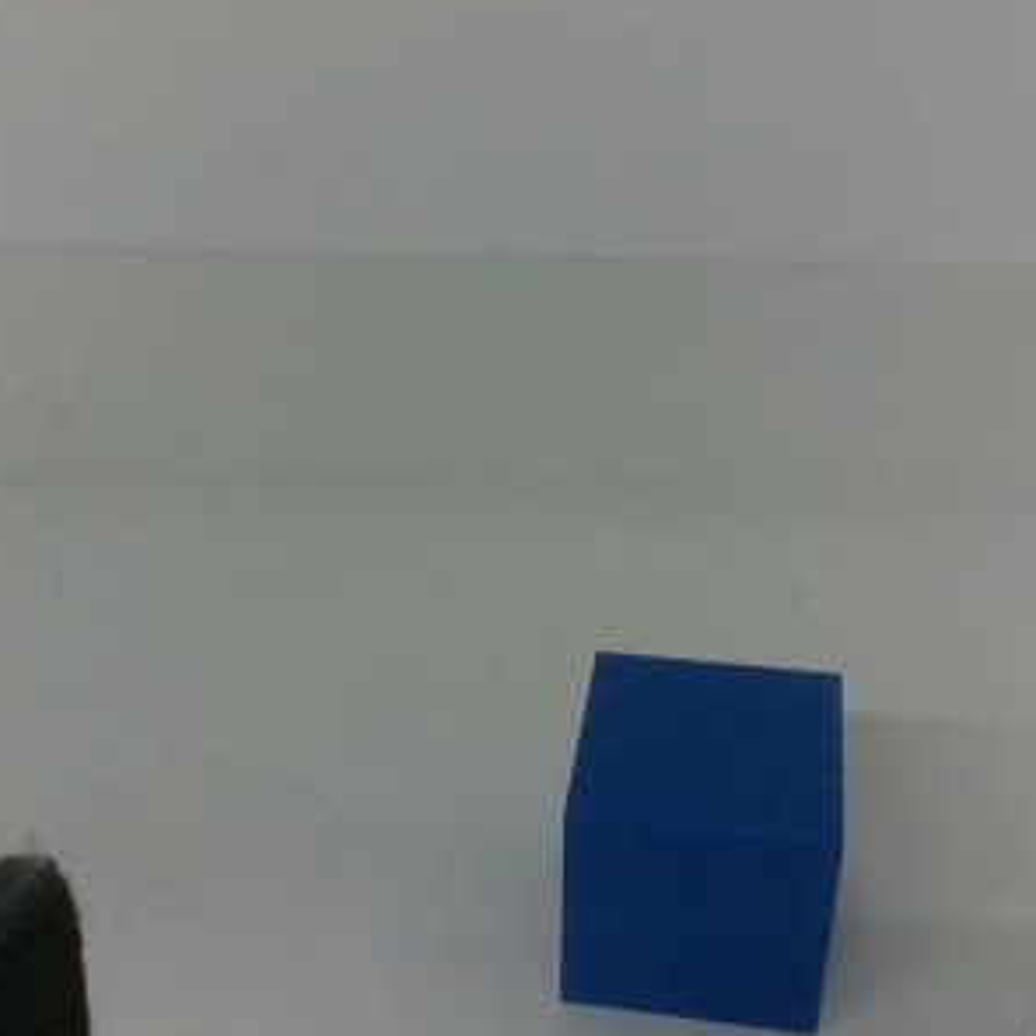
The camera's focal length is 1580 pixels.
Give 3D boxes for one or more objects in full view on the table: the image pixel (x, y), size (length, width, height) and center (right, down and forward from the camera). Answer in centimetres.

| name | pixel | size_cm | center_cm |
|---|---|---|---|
| blue cube | [705, 806] | [4.8, 4.6, 5.7] | [3.5, 6.6, 31.0] |

